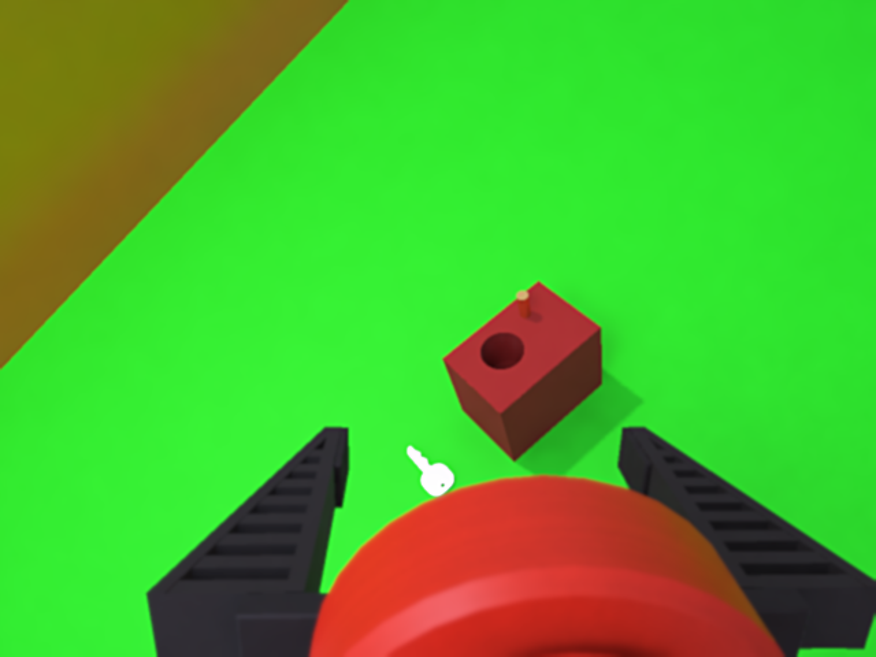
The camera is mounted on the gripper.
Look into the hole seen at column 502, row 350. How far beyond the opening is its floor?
0.033 m
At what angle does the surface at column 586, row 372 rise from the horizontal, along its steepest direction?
90 deg
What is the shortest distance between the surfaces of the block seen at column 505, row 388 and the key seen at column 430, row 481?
0.036 m
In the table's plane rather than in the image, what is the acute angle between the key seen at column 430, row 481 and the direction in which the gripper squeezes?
52 deg
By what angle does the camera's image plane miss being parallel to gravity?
53 deg
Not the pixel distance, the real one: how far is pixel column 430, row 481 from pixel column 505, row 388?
0.093 m
